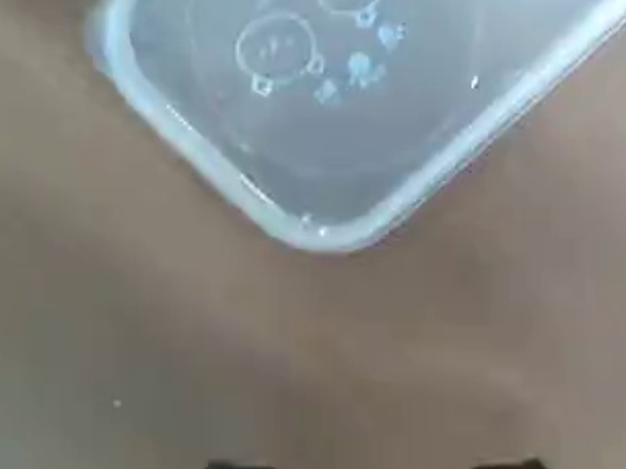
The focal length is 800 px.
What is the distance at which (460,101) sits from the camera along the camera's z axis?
0.248m

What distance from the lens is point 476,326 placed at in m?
0.276

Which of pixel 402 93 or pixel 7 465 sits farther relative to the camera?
pixel 7 465

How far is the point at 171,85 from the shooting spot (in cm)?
26.1

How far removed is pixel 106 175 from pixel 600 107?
6.44 inches

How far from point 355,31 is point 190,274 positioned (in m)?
0.102

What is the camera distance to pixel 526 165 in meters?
0.253

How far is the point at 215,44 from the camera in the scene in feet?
0.836

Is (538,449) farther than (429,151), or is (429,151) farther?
(538,449)

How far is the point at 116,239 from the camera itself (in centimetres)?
28.6

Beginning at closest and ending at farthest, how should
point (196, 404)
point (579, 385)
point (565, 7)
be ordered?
point (565, 7), point (579, 385), point (196, 404)

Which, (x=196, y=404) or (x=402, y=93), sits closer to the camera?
(x=402, y=93)

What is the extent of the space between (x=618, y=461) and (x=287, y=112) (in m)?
0.178

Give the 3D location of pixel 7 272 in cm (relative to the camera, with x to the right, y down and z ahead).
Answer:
(-10.6, 1.4, 29.7)

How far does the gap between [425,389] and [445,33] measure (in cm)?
12.7

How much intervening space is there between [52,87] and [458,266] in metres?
0.144

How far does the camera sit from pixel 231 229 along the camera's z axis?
0.911ft

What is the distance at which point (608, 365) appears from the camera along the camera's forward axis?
274 millimetres

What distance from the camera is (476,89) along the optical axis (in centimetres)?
24.6

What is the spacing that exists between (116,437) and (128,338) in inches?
1.73

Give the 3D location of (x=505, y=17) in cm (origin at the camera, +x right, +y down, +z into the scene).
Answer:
(5.9, -6.6, 23.7)

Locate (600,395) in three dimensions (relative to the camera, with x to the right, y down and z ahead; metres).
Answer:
(0.105, 0.059, 0.278)

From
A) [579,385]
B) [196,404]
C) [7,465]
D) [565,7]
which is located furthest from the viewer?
[7,465]
